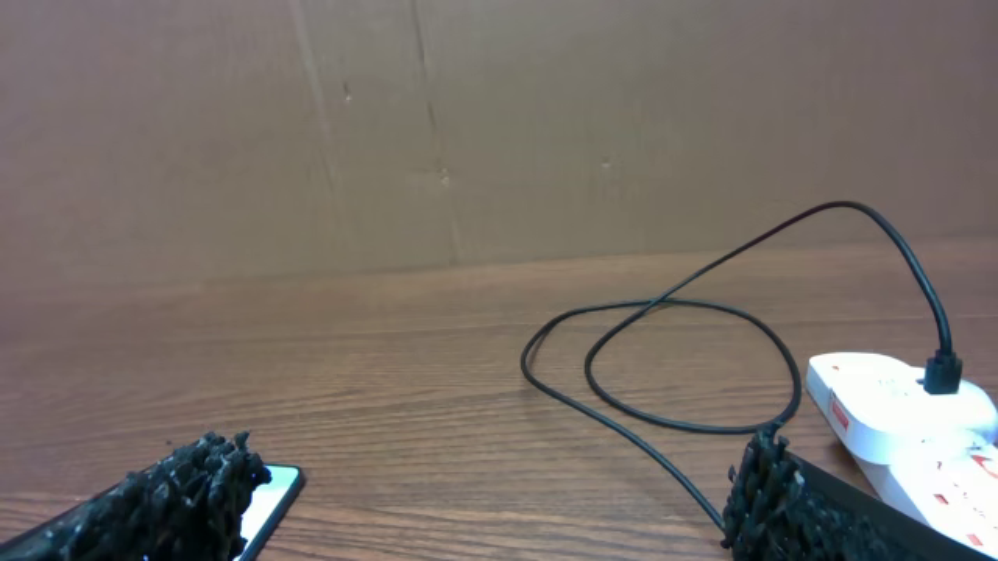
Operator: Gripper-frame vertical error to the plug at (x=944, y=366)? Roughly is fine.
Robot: down by 8 centimetres
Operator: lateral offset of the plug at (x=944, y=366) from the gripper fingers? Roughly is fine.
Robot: right by 23 centimetres
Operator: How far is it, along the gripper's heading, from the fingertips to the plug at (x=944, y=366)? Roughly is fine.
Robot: ~15 centimetres
